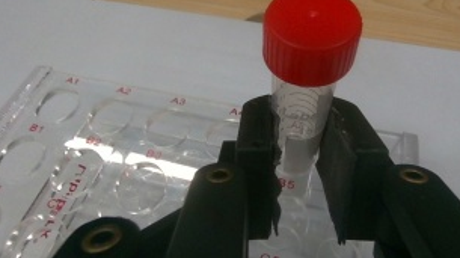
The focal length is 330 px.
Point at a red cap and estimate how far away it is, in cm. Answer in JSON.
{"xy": [312, 24], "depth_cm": 5.5}
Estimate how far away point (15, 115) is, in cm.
12.7
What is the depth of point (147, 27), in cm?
25.9
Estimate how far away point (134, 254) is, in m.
0.056
